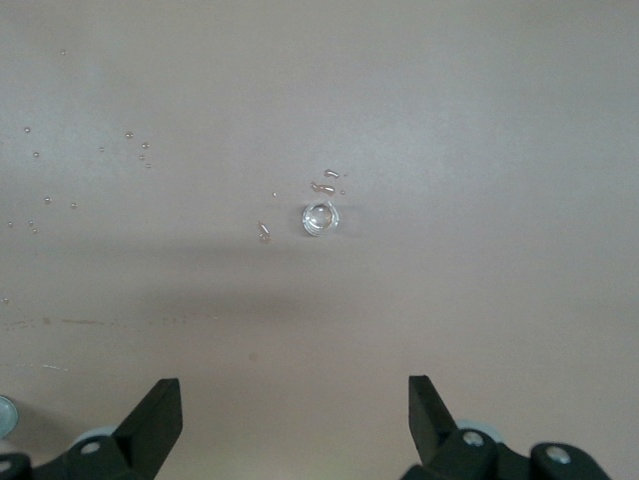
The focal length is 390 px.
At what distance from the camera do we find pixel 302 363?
64.1cm

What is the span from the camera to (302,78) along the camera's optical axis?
1.908ft

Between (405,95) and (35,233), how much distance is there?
62.4 cm

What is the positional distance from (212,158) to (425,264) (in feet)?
1.230

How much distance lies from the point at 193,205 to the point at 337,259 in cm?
24.4

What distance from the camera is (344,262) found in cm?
61.8

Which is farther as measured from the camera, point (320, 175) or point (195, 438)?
point (195, 438)

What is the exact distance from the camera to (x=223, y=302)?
0.628m

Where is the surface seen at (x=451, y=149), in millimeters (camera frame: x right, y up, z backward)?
(200, 142, -594)

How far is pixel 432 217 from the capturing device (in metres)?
0.608

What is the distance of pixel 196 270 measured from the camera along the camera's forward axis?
62.1 centimetres

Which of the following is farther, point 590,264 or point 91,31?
point 590,264

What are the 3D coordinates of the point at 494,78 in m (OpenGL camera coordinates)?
(0.261, 0.246, -0.579)

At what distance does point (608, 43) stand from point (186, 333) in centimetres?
79.1

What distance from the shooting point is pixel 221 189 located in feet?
1.983

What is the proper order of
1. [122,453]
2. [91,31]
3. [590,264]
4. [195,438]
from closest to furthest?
[122,453], [91,31], [590,264], [195,438]

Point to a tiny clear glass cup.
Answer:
[319,218]

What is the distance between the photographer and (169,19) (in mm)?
571
